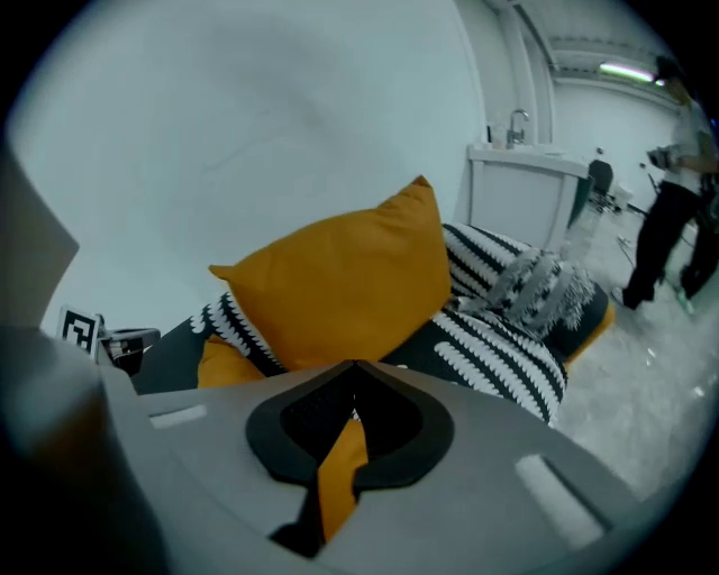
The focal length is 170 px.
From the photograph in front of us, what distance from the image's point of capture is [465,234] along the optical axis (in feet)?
1.619

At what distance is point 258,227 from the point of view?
36.1cm

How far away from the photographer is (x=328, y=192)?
410mm

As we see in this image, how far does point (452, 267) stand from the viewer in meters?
0.529

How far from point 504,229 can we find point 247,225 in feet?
3.425

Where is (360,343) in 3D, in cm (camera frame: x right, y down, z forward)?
(0.1, 12.9, 35.7)

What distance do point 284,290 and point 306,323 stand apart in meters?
0.072

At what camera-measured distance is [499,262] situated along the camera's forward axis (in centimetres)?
39.3

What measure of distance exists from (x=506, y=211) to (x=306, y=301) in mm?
934

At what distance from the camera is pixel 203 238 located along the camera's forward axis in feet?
0.992

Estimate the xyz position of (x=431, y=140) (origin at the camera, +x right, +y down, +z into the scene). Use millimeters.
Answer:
(263, -522, 482)

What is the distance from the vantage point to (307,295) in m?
0.281

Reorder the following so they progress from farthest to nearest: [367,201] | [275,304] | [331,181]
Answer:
[367,201] > [331,181] > [275,304]

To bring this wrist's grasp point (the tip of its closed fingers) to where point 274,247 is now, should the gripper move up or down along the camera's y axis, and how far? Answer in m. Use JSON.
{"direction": "up", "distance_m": 0.115}

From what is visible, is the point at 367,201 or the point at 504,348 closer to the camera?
the point at 504,348

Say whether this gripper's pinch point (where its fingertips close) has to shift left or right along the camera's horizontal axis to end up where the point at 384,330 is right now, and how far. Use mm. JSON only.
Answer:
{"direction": "right", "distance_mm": 66}

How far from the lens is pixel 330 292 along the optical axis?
0.973ft

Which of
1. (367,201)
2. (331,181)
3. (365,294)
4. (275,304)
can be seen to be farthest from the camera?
(367,201)

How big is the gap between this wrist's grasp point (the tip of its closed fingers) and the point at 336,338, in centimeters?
22.8

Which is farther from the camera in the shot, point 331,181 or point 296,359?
point 331,181

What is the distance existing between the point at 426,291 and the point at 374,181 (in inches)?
13.79

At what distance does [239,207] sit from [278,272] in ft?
0.715

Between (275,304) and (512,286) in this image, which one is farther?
(512,286)

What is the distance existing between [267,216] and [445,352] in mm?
567

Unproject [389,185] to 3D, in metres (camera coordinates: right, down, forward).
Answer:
(0.093, -0.310, 0.487)

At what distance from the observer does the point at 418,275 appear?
0.385 meters

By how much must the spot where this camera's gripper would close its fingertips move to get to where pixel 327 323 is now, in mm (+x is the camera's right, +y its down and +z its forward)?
(-53, 22, 202)
